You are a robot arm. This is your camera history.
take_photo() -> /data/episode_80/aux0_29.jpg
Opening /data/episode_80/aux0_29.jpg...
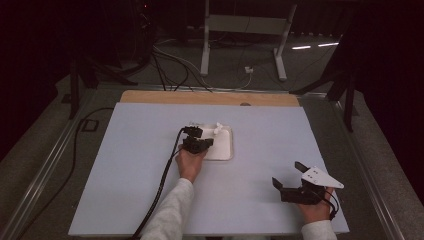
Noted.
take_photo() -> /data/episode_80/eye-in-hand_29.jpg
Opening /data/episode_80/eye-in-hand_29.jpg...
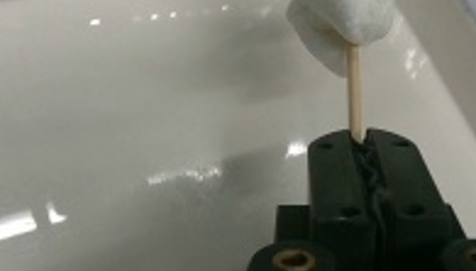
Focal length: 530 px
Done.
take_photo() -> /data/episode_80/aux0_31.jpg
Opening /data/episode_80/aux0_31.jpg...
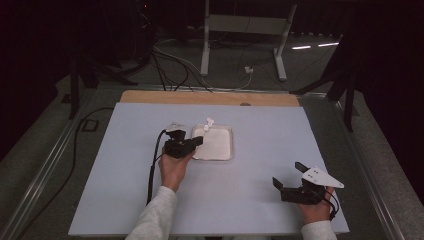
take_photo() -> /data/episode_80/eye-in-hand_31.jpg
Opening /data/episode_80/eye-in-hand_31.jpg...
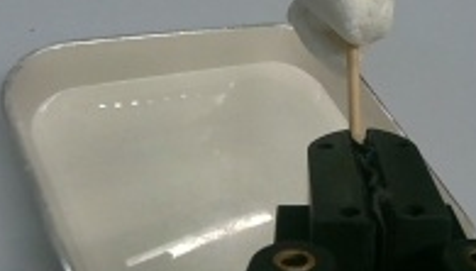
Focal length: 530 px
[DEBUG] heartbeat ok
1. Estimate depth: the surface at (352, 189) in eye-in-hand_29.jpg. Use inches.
3.3 inches.
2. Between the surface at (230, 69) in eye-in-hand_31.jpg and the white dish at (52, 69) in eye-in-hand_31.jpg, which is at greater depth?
The surface at (230, 69) in eye-in-hand_31.jpg.
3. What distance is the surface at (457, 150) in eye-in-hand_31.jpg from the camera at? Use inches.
10.4 inches.
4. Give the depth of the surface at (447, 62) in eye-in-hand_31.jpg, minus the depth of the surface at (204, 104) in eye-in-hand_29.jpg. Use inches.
7.0 inches.
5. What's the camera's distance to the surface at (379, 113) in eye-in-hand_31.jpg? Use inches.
9.4 inches.
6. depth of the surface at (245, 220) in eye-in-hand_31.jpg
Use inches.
7.8 inches.
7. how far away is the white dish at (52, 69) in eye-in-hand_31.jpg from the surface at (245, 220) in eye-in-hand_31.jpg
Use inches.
3.5 inches.
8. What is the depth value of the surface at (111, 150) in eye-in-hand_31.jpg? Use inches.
8.0 inches.
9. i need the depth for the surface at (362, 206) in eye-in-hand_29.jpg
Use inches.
3.1 inches.
